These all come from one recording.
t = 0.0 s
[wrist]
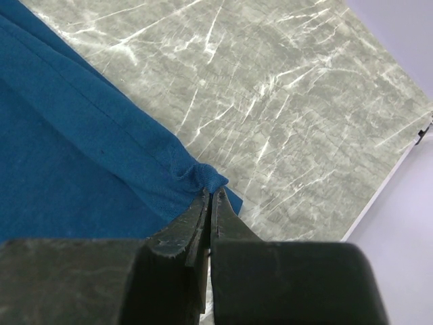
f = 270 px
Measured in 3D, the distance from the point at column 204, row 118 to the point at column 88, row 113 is 87mm.
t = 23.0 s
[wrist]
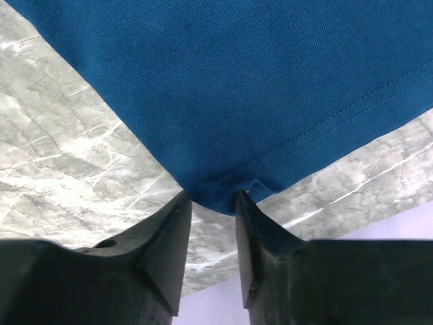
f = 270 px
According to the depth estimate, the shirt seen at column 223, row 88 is 114mm from the camera.
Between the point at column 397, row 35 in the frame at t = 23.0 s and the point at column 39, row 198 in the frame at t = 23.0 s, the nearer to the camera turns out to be the point at column 397, row 35 in the frame at t = 23.0 s.
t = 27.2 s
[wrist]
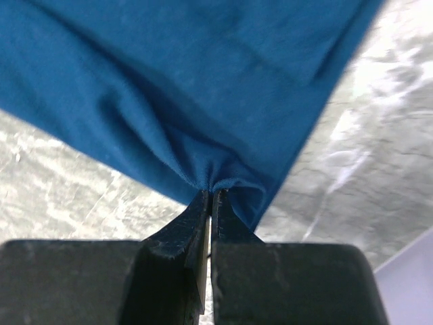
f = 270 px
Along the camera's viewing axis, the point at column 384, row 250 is 162mm out.
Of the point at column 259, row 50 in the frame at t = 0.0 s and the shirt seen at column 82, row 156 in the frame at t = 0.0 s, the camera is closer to the shirt seen at column 82, row 156 in the frame at t = 0.0 s.
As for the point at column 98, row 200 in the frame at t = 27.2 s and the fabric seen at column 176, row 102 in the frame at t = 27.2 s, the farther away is the point at column 98, row 200 in the frame at t = 27.2 s.
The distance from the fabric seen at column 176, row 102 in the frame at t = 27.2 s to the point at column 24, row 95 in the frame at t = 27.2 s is 104mm.
